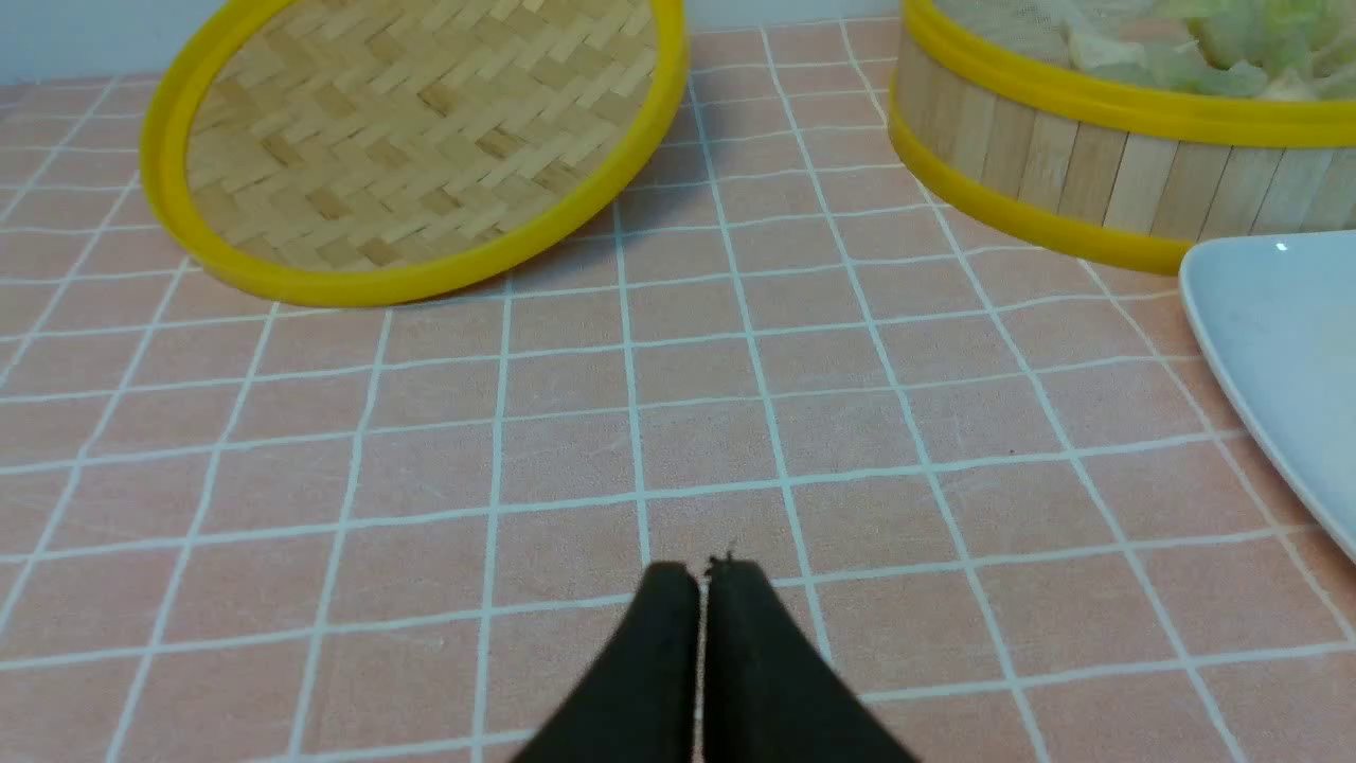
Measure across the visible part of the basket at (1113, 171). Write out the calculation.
Actual size ≈ 7.1 cm
Edge pixels: (1094, 260), (1136, 87)
Apparent size = √((1136 - 1094)² + (260 - 87)²) = 178 px
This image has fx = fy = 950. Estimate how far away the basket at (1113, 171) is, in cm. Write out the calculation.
Depth = focal length · actual size / apparent size = 950 · 7.1 / 178 = 37.9 cm
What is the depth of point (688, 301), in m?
0.385
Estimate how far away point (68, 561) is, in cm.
29.4
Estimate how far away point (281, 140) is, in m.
0.455
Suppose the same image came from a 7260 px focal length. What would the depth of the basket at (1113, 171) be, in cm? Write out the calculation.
Depth = focal length · actual size / apparent size = 7260 · 7.1 / 178 = 289.6 cm
